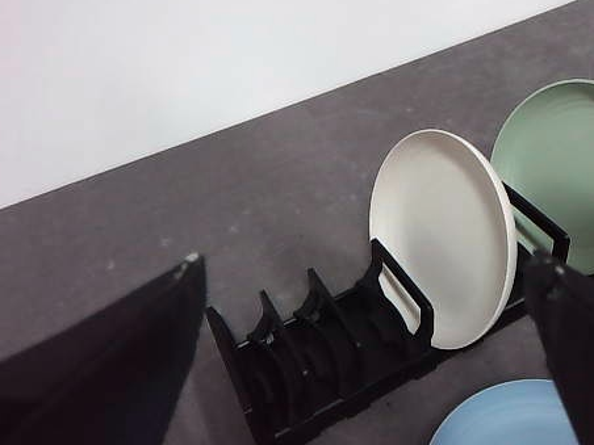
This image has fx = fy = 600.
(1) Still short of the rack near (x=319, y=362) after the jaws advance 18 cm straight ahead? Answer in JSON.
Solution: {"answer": true}
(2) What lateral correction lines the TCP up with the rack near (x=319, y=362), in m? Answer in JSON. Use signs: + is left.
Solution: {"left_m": 0.043}
